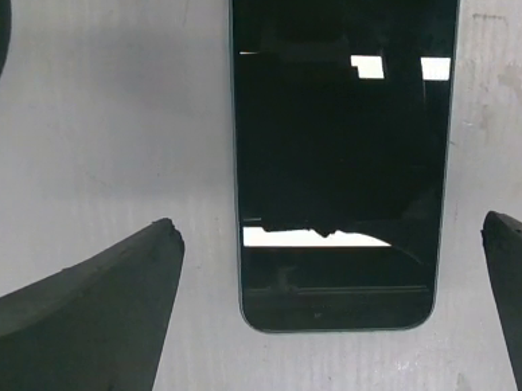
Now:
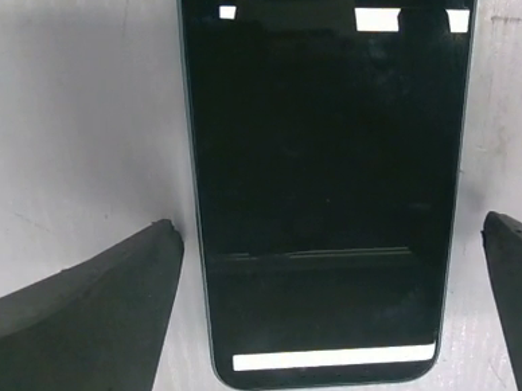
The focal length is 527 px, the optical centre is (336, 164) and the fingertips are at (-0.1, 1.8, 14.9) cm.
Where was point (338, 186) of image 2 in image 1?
[349, 149]
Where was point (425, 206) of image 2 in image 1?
[421, 167]
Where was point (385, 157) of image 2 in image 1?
[388, 126]
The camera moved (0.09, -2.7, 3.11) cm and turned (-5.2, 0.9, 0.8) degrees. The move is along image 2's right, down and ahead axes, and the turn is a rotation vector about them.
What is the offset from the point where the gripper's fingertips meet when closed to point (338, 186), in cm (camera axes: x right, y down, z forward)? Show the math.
Same point in image 1: (349, 149)
Lens distortion: small
With the camera's turn undone = (349, 149) rotated by (5.2, -0.9, -0.8) degrees = (340, 101)
Parallax in y = 101 - 186 = -85 px
Pixels from centre = 101 - 164 = -63 px
Depth = (focal length * move down - pixels from centre * move ahead) / parallax = (527 * (-2.7) - (-63) * 3.11) / (-85) = (-1422.9 - (-195.93)) / (-85) = -1226.97 / (-85) = 14.4 cm
Right of the camera = (x - centre x) * depth / focal length = (338 - 336) * 14.4 / 527 = 0.1 cm
Down from the camera = (y - centre y) * depth / focal length = (186 - 164) * 14.4 / 527 = 0.6 cm
Offset = (right, down, depth) - fingertips = (0.1, 0.6, 14.4) - (-0.1, 1.8, 14.9) = (0.2, -1.2, -0.5) cm
Between the fingers? maybe
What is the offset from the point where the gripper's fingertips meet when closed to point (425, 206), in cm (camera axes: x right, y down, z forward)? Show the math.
Same point in image 1: (421, 167)
Lens distortion: small
With the camera's turn undone = (421, 167) rotated by (5.2, -0.9, -0.8) degrees = (413, 118)
Parallax in y = 118 - 206 = -88 px
Pixels from centre = 118 - 164 = -46 px
Depth = (focal length * move down - pixels from centre * move ahead) / parallax = (527 * (-2.7) - (-46) * 3.11) / (-88) = (-1422.9 - (-143.06)) / (-88) = -1279.84 / (-88) = 14.5 cm
Right of the camera = (x - centre x) * depth / focal length = (425 - 336) * 14.5 / 527 = 2.4 cm
Down from the camera = (y - centre y) * depth / focal length = (206 - 164) * 14.5 / 527 = 1.2 cm
Offset = (right, down, depth) - fingertips = (2.4, 1.2, 14.5) - (-0.1, 1.8, 14.9) = (2.5, -0.6, -0.4) cm
Between the fingers? maybe
